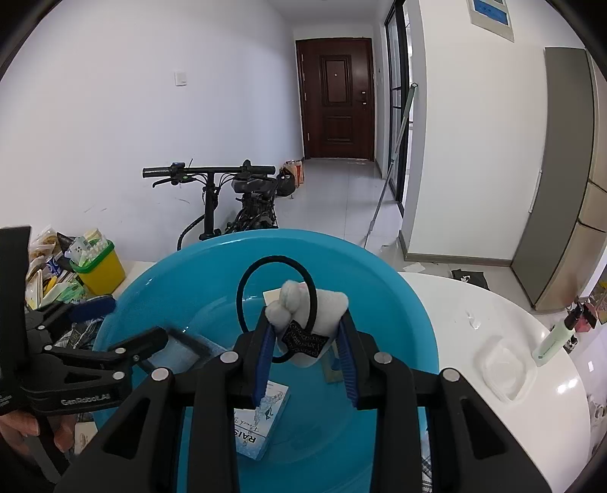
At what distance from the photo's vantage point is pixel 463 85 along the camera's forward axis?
0.77 m

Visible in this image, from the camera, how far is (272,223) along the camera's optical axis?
5.270ft

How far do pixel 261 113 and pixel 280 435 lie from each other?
2361mm

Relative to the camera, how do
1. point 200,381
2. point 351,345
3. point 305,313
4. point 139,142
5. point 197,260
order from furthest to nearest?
point 139,142 → point 197,260 → point 305,313 → point 351,345 → point 200,381

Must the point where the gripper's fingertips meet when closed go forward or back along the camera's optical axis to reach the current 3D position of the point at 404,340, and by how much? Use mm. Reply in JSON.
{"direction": "forward", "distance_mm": 51}

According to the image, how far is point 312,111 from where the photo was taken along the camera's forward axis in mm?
3325

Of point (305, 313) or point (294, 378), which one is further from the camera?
point (294, 378)

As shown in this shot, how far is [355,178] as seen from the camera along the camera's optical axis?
9.661ft

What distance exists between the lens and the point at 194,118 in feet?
3.45

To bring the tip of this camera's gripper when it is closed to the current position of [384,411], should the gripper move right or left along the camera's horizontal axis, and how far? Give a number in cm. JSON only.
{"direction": "right", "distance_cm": 2.2}

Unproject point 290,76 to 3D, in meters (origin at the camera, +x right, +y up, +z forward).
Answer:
(-0.167, 2.538, 2.624)

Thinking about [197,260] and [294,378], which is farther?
[197,260]

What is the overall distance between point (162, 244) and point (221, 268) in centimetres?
87.1

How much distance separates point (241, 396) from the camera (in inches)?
2.46

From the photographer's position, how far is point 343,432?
0.18m

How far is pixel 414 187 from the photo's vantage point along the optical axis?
4.363ft

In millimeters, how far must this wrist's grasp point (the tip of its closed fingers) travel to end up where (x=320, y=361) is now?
157

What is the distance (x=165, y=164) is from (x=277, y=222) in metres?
1.27

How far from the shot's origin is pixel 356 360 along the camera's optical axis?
7.6 cm

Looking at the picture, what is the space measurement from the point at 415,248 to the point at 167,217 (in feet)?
5.00

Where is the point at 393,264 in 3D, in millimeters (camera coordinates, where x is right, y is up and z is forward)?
(622, -75, 1517)

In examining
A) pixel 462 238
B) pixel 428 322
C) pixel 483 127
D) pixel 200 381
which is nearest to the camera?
pixel 200 381

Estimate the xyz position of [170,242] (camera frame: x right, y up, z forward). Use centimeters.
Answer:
(-66.3, 5.7, 103.5)

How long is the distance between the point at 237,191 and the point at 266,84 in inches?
64.53

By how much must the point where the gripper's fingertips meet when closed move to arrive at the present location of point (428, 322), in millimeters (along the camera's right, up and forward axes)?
(110, -24, 50)

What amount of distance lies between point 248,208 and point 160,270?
102.5 centimetres

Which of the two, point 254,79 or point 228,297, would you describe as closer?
point 228,297
